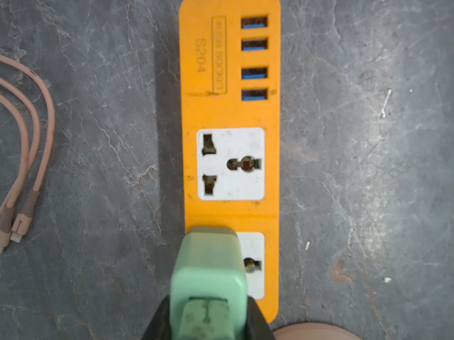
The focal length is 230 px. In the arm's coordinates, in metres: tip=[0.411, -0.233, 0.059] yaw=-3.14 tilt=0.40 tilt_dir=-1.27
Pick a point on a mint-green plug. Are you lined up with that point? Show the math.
Mint-green plug: pixel (208, 262)
Going straight down, the gripper lands at: (216, 250)
Offset right in the picture ≈ 0.002 m
Offset up in the picture ≈ 0.024 m (as if seen from straight overhead; perspective puts the point's pixel below the landing spot)
Picture right, in the arm's axes = (cos(yaw), sin(yaw)) = (cos(-3.14), sin(-3.14)) = (-1.000, -0.002)
Picture up, in the arm's axes = (-sin(yaw), cos(yaw)) = (0.002, -1.000)
Move = offset right * picture right + offset up * picture up = 0.002 * (-1.000, -0.002) + 0.024 * (0.002, -1.000) = (-0.002, -0.024) m
Target = tip + move = (0.411, -0.233) + (-0.002, -0.024) = (0.409, -0.257) m
Distance to move = sqrt((-0.002)^2 + (-0.024)^2) = 0.024 m
Lined up (within 0.02 m)? 0.024 >= 0.02, so no
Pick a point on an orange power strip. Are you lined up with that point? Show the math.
Orange power strip: pixel (230, 110)
Going straight down, the gripper lands at: (216, 250)
Offset right in the picture ≈ 0.009 m
Offset up in the picture ≈ 0.079 m
Picture right, in the arm's axes = (cos(yaw), sin(yaw)) = (cos(-3.14), sin(-3.14)) = (-1.000, -0.002)
Picture up, in the arm's axes = (-sin(yaw), cos(yaw)) = (0.002, -1.000)
Move = offset right * picture right + offset up * picture up = 0.009 * (-1.000, -0.002) + 0.079 * (0.002, -1.000) = (-0.009, -0.079) m
Target = tip + move = (0.411, -0.233) + (-0.009, -0.079) = (0.402, -0.312) m
Distance to move = sqrt((-0.009)^2 + (-0.079)^2) = 0.080 m
Lined up (within 0.02 m)? 0.080 >= 0.02, so no
